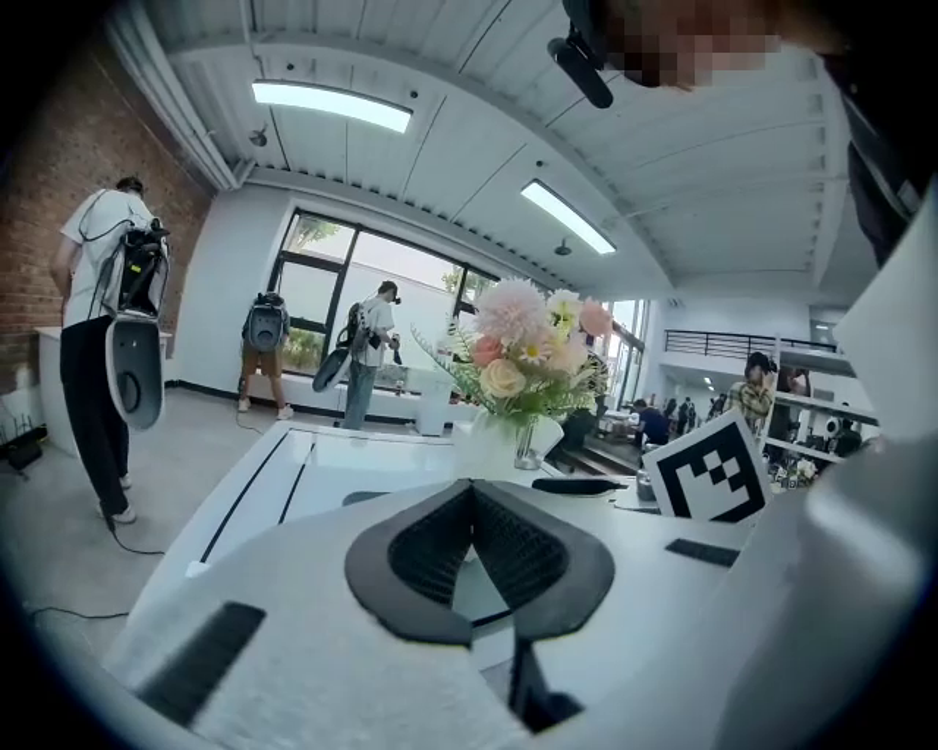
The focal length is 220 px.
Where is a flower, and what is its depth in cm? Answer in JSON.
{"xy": [500, 378], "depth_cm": 20.8}
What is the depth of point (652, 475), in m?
0.096
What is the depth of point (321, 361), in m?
2.587
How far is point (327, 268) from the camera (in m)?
2.441
